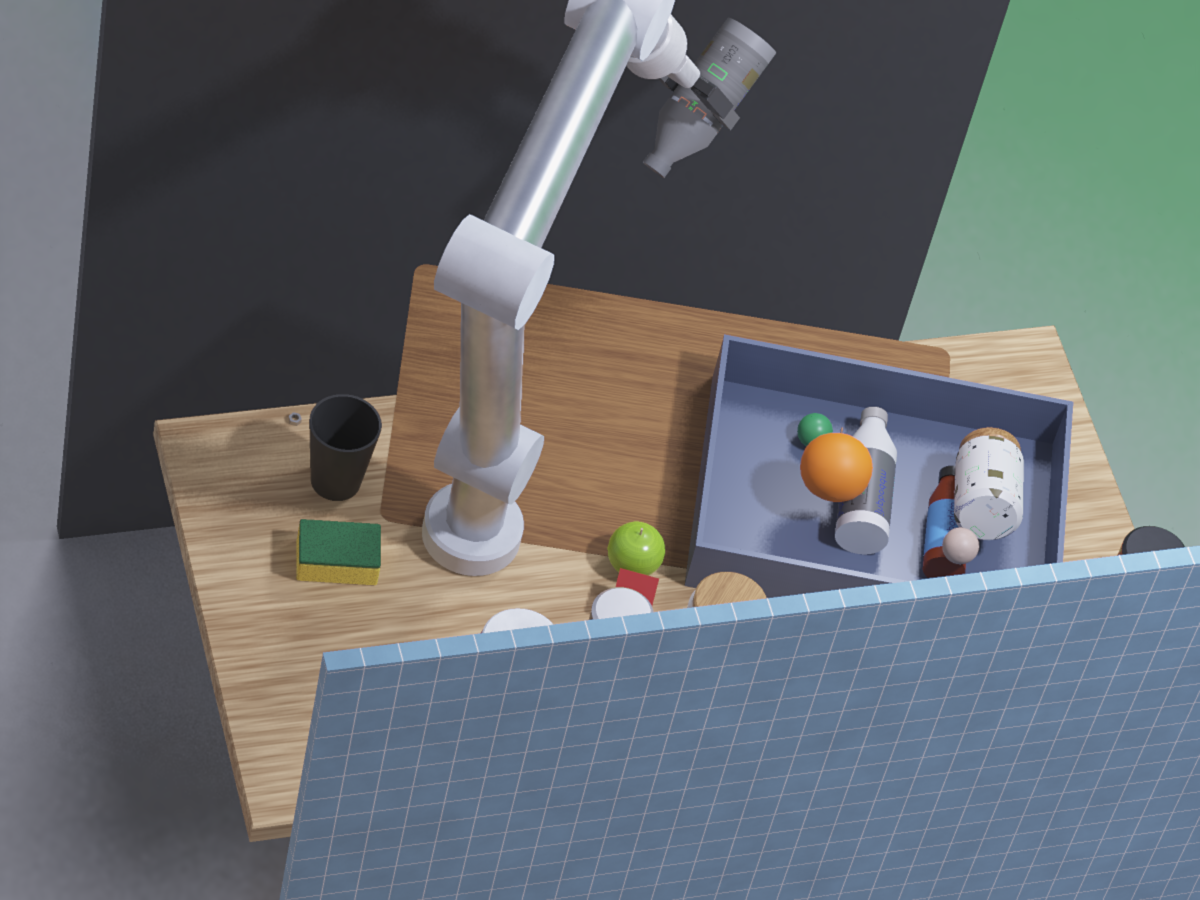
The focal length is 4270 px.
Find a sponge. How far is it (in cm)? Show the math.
Pixel: (338, 552)
Endpoints: (297, 549), (380, 554)
Size in the image = sqrt((380 - 297)^2 + (554 - 549)^2) = 83 px
Real size ≈ 8.9 cm
Distance from the camera = focal length * real size / size in the image = 4270 * 8.9 / 83 = 457.9 cm
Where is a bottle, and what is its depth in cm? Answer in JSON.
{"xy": [876, 500], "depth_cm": 468.6}
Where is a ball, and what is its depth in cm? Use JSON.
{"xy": [960, 545], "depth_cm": 463.5}
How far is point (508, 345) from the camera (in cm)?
423.2
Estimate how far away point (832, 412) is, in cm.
482.8
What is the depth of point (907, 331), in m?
5.832
